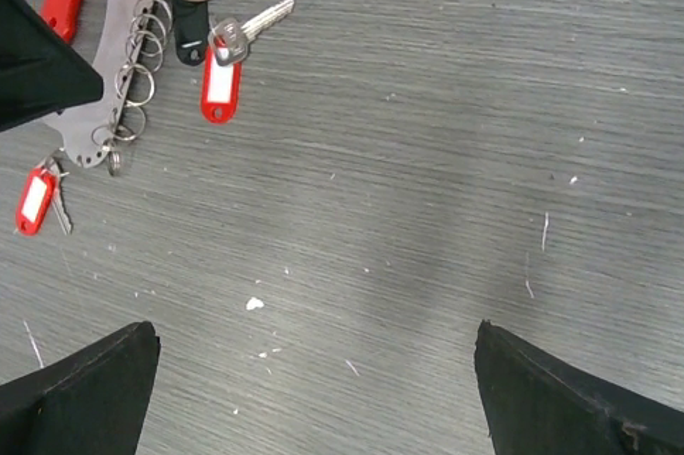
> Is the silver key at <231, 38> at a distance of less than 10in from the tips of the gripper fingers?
yep
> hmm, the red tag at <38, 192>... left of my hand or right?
left
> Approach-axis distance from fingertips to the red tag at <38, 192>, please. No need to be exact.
0.19m
